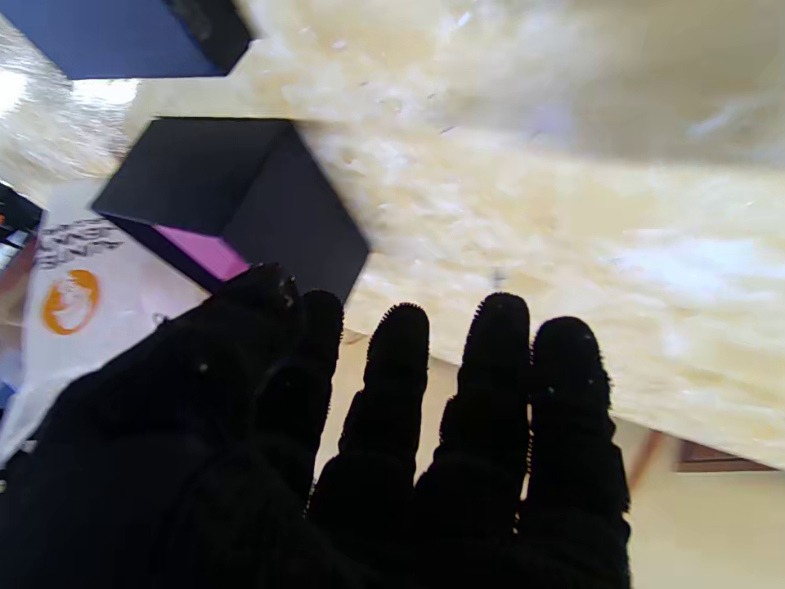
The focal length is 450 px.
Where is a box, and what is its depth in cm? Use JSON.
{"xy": [220, 195], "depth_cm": 22.9}
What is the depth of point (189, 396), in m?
0.064
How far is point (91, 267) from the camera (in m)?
0.326
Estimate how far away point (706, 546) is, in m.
0.362
